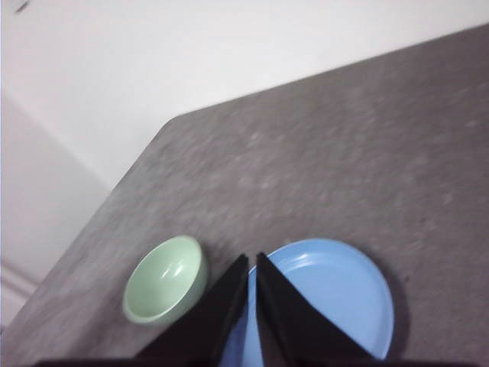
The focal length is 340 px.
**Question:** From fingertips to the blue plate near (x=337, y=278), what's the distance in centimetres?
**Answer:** 32 centimetres

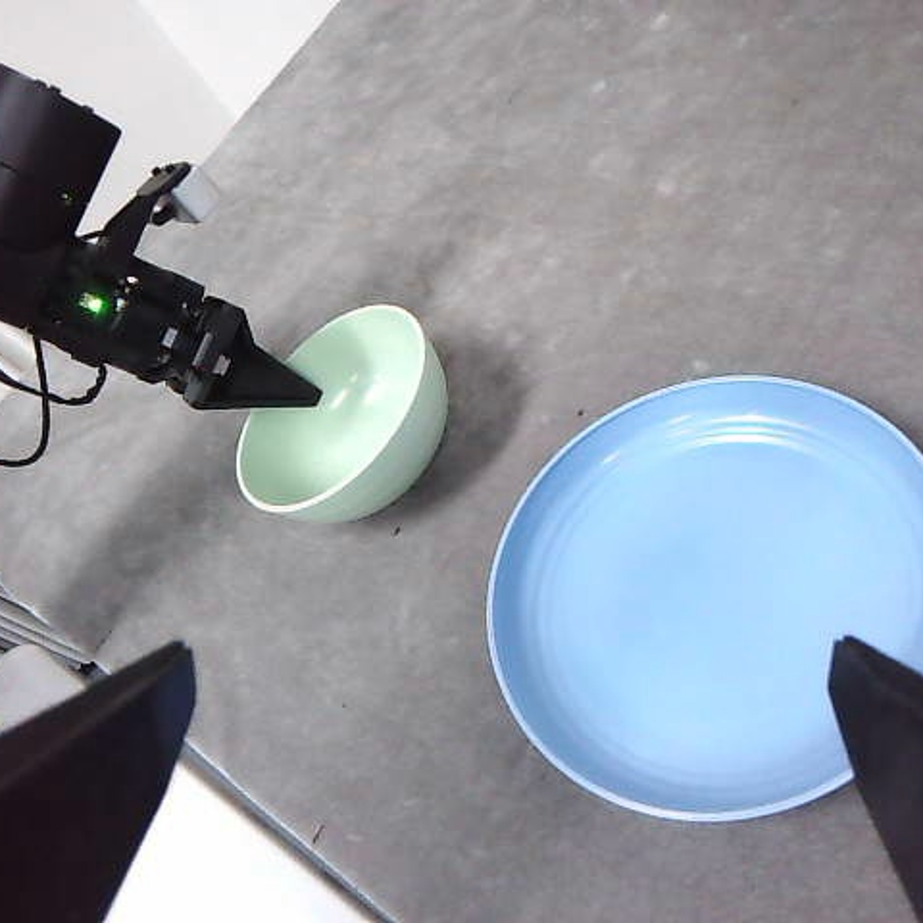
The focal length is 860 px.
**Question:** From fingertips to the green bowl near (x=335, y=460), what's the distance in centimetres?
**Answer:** 42 centimetres

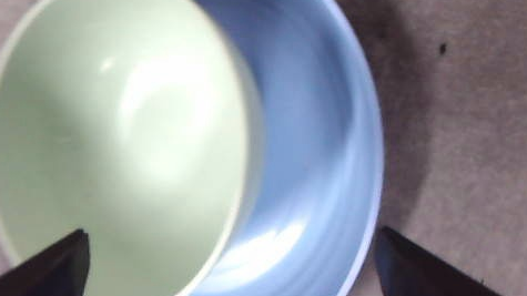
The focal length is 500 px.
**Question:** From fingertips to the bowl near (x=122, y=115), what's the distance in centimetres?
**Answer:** 15 centimetres

